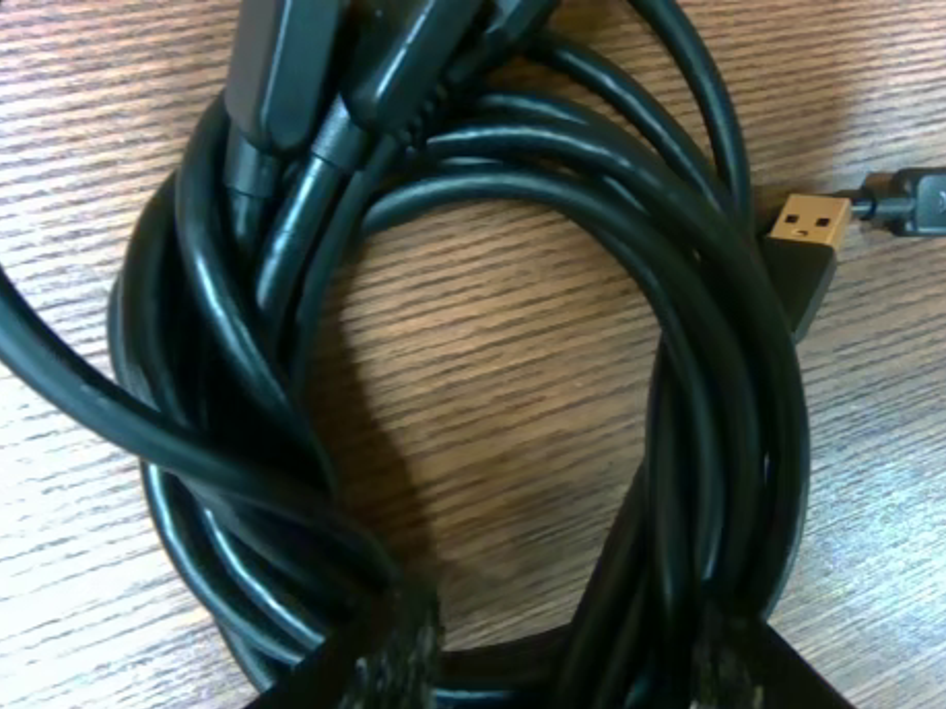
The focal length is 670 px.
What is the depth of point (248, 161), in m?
0.09
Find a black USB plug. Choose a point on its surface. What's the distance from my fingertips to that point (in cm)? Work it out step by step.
Where the fingertips would meet: pixel (563, 609), depth ≈ 9.5 cm
Black USB plug: pixel (936, 203), depth ≈ 14.6 cm
Ahead = object depth - fingertip depth = 14.6 - 9.5 = 5.1 cm
Right of the fingertips ≈ 8.2 cm
Down from the fingertips ≈ -7.1 cm
Distance = √(ahead² + right² + down²) = √(5.1² + 8.2² + (-7.1)²) = 12.0 cm
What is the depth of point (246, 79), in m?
0.08
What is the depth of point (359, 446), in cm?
11.9
